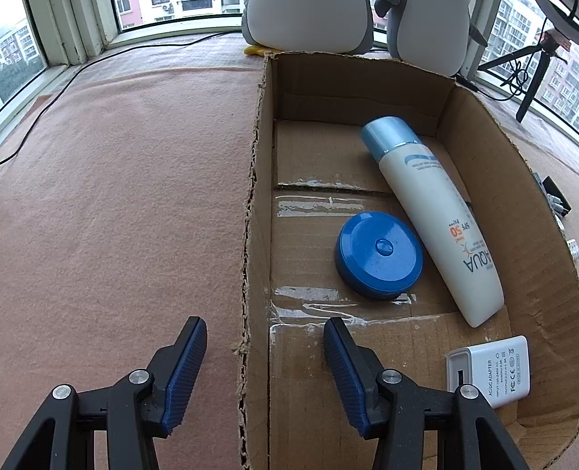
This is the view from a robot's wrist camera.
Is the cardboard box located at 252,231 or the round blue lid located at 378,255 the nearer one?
The cardboard box is the nearer one.
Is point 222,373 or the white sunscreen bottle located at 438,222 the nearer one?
Point 222,373 is the nearer one.
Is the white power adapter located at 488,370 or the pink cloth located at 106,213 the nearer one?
The white power adapter is the nearer one.
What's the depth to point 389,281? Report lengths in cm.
About 13.0 cm from the camera.
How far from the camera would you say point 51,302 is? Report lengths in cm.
Depth: 12.3 cm.
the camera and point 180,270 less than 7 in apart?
yes
